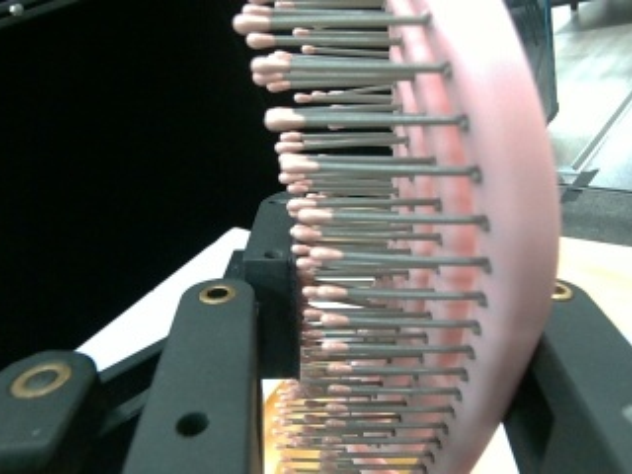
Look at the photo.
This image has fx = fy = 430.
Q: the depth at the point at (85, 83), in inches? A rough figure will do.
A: Seen from the camera, the point at (85, 83) lies at a depth of 38 in.
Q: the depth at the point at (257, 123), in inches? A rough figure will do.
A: Seen from the camera, the point at (257, 123) lies at a depth of 47 in.
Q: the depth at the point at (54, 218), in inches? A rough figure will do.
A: Seen from the camera, the point at (54, 218) lies at a depth of 40 in.
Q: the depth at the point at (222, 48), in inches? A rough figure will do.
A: Seen from the camera, the point at (222, 48) lies at a depth of 43 in.
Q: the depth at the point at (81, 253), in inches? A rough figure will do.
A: Seen from the camera, the point at (81, 253) lies at a depth of 42 in.
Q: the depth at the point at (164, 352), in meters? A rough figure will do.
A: Along the camera's viewing axis, the point at (164, 352) is 0.06 m out.
